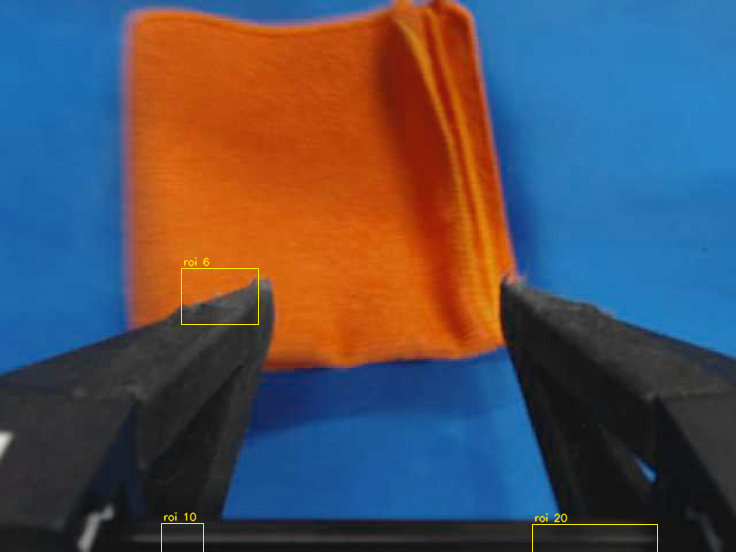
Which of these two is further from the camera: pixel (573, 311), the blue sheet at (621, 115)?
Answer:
The blue sheet at (621, 115).
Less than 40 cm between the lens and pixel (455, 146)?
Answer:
Yes.
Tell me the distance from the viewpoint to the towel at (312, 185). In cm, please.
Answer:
28.4 cm.
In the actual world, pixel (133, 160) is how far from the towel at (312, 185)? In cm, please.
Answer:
7.2 cm.
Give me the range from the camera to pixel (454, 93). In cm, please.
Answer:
27.4 cm.
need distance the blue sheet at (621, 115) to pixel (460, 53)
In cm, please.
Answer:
7.0 cm.
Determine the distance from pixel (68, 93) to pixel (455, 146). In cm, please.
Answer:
16.9 cm.
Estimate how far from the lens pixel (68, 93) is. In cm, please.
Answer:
31.3 cm.
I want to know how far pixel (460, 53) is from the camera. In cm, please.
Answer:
28.0 cm.
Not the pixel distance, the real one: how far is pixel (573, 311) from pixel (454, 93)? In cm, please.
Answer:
16.4 cm.
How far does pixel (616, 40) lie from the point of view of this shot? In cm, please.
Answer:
30.1 cm.
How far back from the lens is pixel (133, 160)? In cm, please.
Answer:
29.0 cm.
